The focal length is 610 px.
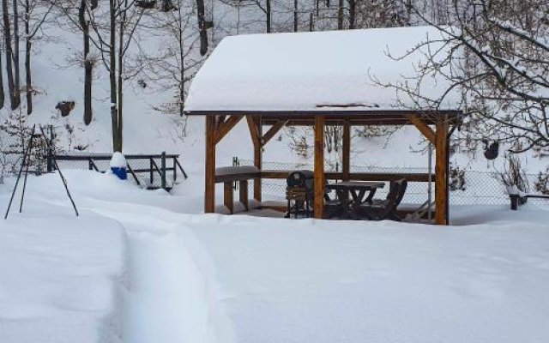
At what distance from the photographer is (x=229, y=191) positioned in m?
12.8

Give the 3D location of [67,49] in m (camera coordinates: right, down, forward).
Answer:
(-11.13, -6.57, 32.53)

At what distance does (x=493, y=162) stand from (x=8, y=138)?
65.1 feet

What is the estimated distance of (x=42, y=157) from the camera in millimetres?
20109

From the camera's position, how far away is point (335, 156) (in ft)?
80.9

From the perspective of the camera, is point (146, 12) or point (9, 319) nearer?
point (9, 319)

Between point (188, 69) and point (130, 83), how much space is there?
3.37 meters

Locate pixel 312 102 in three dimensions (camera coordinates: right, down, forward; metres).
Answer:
(0.69, -1.25, 10.96)

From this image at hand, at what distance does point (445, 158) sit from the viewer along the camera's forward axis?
36.1 feet

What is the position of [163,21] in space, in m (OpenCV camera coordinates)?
(-6.31, -8.56, 34.41)

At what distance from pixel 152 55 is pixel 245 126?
7699mm

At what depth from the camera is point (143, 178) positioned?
19547 millimetres

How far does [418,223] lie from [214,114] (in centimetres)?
441

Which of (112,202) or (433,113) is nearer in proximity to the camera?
(433,113)

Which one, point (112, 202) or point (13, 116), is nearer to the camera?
point (112, 202)

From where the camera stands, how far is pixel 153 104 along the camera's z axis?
29859 mm

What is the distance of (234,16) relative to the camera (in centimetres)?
3759

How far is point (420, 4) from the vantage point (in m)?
44.1

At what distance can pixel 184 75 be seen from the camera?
103 ft

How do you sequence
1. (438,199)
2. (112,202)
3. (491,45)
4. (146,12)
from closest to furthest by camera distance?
(491,45), (438,199), (112,202), (146,12)

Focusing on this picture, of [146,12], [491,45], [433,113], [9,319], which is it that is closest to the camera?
[9,319]

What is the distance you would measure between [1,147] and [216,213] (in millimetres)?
14509

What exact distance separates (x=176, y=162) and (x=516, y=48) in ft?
44.7
